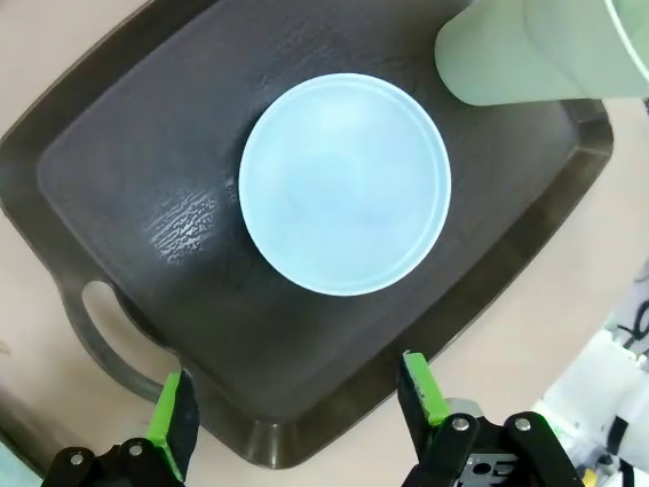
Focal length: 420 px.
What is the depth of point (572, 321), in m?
0.282
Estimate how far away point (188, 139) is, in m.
0.241
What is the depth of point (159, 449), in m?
0.090
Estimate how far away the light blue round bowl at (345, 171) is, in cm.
22.1
